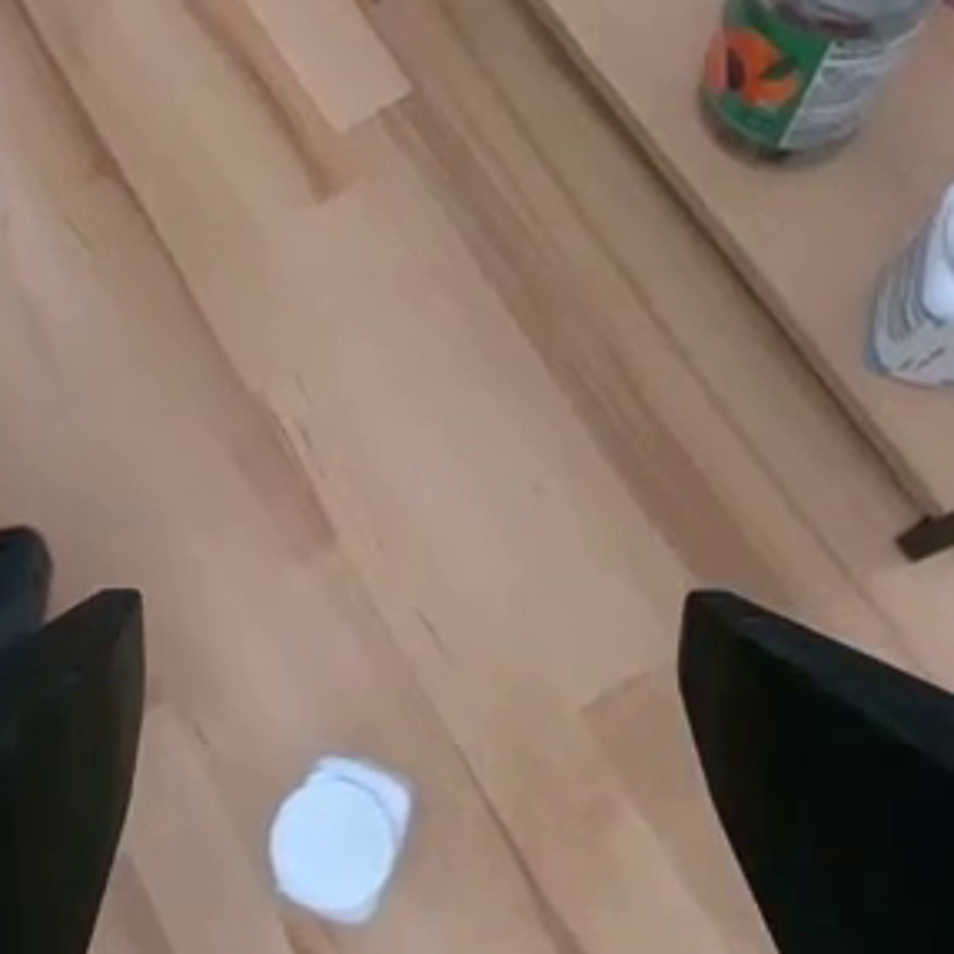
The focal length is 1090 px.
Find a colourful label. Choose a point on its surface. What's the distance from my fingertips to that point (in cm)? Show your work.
Where the fingertips would meet: at (427, 628), depth ≈ 10.9 cm
Colourful label: at (792, 78), depth ≈ 36.1 cm
Forward = object depth − fingertip depth = 36.1 − 10.9 = 25.2 cm
Right of the fingertips ≈ 14.7 cm
Down from the fingertips ≈ -14.1 cm
Straight-line distance = √(forward² + right² + down²) = √(25.2² + 14.7² + (-14.1)²) = 32.4 cm
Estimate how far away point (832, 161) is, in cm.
41.5
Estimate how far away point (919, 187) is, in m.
0.407
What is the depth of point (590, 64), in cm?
44.4
